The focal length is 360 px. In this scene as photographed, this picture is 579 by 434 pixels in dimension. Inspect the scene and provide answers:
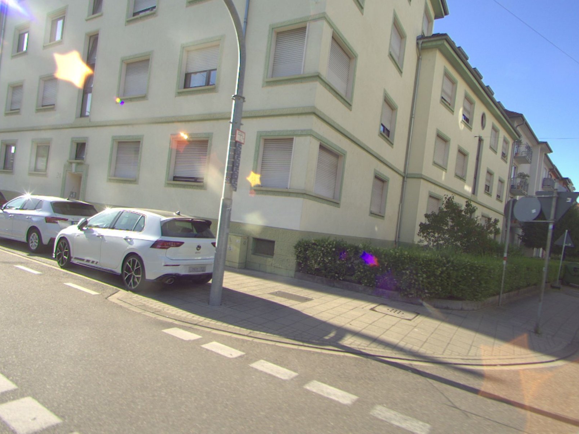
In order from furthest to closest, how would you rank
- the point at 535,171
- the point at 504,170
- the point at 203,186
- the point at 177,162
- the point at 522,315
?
1. the point at 535,171
2. the point at 504,170
3. the point at 177,162
4. the point at 203,186
5. the point at 522,315

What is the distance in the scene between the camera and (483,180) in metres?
24.7

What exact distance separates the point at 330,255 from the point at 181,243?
13.0 ft

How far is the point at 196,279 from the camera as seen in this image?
6.65m

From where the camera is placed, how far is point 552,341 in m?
7.09

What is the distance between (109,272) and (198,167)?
604cm

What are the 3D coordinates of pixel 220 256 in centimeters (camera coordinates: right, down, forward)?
(-117, 64, 605)

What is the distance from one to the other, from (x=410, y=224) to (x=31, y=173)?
63.4 feet

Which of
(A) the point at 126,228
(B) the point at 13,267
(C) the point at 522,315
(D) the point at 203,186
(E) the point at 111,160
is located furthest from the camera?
(E) the point at 111,160

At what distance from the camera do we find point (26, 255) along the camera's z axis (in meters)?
9.58

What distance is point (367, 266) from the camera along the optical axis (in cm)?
858

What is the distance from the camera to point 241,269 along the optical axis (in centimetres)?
1043

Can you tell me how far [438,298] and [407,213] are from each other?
10.2 metres

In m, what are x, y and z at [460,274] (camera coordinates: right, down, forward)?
(3.86, 1.25, 7.96)

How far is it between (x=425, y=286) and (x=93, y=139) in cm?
1452

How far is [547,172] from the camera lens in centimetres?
4361

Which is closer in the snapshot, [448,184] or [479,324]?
[479,324]

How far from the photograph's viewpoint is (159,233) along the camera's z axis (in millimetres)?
6478

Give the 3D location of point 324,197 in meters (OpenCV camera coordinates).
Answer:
(1.09, -0.58, 11.22)

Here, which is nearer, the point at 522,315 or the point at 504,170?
the point at 522,315

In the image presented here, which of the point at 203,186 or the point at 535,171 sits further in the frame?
the point at 535,171

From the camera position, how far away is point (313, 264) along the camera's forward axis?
927 centimetres

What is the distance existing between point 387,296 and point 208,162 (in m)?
6.99
